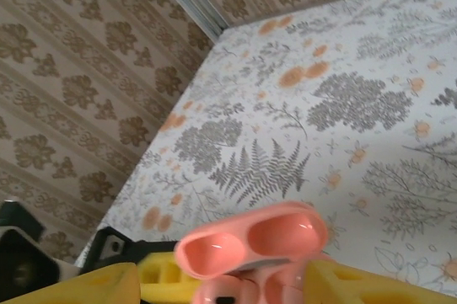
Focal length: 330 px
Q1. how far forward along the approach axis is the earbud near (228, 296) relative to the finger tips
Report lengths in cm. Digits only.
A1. 1.9

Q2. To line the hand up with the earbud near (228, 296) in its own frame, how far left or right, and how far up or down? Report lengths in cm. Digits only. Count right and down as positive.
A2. 0.3, 2.9

